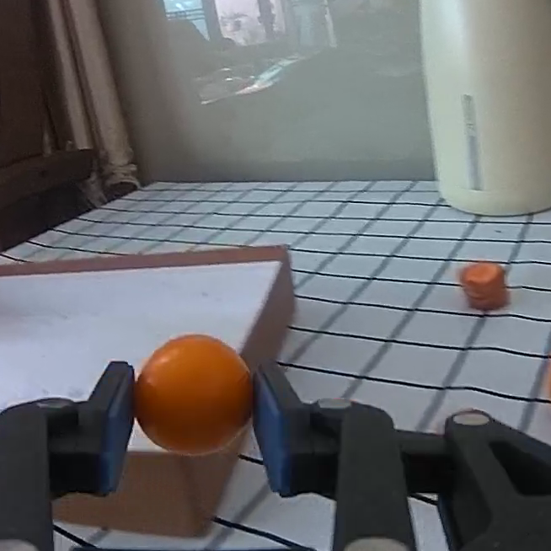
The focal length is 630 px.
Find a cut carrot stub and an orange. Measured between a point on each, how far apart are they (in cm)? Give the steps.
Cut carrot stub: at (483, 281), depth ~ 34.6 cm
Orange: at (192, 392), depth ~ 12.4 cm
Difference across the image ~ 17.1 cm
Depth difference = 34.6 - 12.4 = 22.2 cm
Distance = sqrt(difference across the image**2 + depth difference**2) = sqrt(17.1**2 + 22.2**2) = 28.0 cm
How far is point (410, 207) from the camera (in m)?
0.558
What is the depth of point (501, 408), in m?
0.264
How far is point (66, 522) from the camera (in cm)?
25.3
